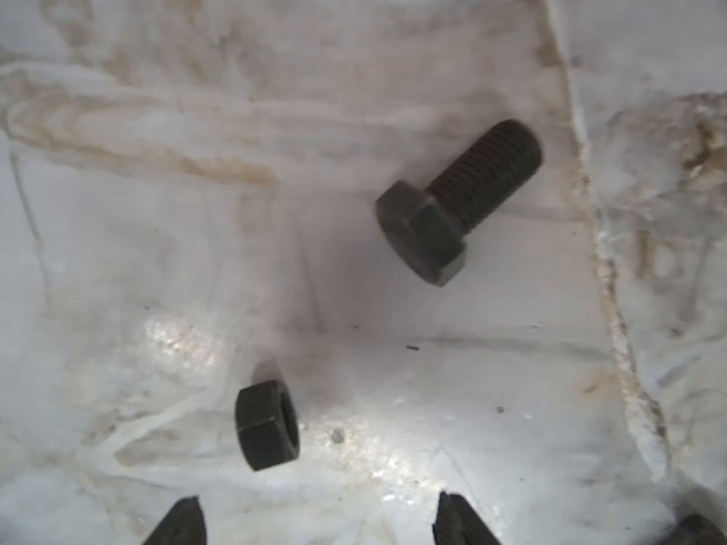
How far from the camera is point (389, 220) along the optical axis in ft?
0.360

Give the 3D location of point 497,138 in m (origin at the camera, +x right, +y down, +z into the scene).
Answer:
(0.032, -0.031, 0.112)

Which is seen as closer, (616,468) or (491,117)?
(491,117)

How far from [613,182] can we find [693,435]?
7.8 cm

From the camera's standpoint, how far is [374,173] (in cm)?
12.5

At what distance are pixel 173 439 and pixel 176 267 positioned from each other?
0.051 meters

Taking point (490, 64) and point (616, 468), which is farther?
point (616, 468)

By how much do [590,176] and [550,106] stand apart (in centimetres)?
2.2

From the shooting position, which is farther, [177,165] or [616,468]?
[616,468]

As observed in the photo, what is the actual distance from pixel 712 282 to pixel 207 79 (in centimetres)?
15.3

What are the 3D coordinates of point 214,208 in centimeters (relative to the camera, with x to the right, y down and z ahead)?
(-4.3, -1.7, 12.3)

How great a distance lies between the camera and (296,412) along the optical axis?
13.5 centimetres

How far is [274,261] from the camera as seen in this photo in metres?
0.127

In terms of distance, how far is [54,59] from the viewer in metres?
0.113

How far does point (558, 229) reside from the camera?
13.2 cm

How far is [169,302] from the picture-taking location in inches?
4.98

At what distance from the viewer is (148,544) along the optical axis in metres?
0.077

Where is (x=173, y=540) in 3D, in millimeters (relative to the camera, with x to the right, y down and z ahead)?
(-35, 46, 77)

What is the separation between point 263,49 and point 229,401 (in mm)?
95

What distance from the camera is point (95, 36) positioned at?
4.44 inches

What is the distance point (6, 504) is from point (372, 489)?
4.69 inches
